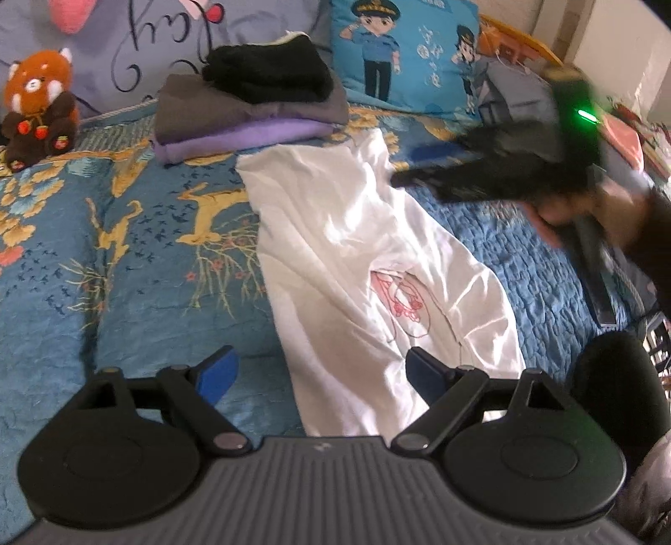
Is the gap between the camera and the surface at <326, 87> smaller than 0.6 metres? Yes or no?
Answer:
Yes
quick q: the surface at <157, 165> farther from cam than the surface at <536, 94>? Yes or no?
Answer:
No
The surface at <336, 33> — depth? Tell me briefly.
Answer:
Somewhere near 0.509 metres.
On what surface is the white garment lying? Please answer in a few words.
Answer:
A blue patterned quilt.
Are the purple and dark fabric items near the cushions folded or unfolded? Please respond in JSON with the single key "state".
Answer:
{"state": "folded"}
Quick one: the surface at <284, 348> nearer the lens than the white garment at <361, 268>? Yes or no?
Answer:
Yes
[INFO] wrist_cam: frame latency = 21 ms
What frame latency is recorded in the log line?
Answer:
The recorded frame latency is 21 ms.
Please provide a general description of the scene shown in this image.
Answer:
A white garment with a reddish printed design lies on a blue patterned quilt, near a stack of folded fabric items, a plush toy and decorated cushions. A black gripper occupies the bottom of the view, while a person's hand at the right holds another black device with a glowing green light.
